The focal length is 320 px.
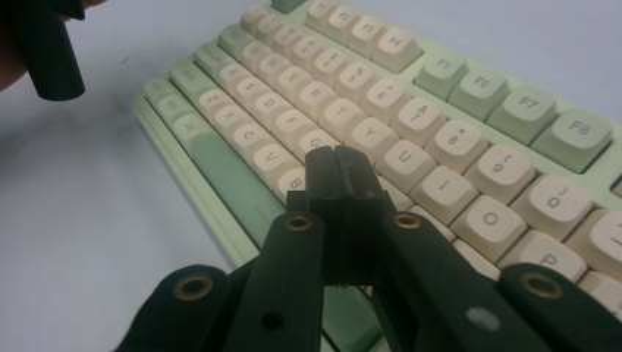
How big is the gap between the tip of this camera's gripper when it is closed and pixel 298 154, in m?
0.037

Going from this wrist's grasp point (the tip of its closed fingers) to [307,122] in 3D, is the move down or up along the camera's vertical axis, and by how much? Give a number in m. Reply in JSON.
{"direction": "up", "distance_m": 0.031}

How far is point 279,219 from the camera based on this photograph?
2.99 inches

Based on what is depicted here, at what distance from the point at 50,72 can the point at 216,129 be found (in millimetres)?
106

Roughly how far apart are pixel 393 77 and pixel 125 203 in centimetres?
16.1

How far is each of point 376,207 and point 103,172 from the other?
7.40 inches

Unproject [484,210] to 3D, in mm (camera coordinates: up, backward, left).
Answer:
(-12, -108, -59)

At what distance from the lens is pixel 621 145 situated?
0.112 meters

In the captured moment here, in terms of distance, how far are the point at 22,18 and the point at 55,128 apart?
3.58 inches

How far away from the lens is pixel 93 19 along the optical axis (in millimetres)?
311

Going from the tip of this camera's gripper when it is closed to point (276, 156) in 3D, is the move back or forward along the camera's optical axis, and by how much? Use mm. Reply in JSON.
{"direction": "forward", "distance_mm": 28}

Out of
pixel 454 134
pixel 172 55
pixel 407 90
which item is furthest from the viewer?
pixel 172 55

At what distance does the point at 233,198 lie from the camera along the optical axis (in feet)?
0.447

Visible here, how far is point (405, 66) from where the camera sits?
0.155 metres

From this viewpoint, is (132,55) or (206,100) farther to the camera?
(132,55)

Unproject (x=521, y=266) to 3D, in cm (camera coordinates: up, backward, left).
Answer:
(-1.7, -6.0, -4.0)

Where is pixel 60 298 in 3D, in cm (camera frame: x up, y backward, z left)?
(-6.0, -15.6, 12.3)

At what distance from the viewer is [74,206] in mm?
187

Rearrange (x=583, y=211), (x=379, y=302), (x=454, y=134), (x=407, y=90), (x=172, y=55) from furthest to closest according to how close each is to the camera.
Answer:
1. (x=172, y=55)
2. (x=407, y=90)
3. (x=454, y=134)
4. (x=583, y=211)
5. (x=379, y=302)

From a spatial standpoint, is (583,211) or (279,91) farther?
(279,91)

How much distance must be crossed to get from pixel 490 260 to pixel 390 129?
0.062 metres

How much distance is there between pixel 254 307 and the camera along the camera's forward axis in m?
0.051

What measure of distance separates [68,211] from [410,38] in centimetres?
21.1

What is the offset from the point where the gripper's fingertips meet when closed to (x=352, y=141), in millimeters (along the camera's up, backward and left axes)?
(21, -25, -9)

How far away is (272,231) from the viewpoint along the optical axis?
7.2 cm

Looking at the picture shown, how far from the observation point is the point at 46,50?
0.567 ft
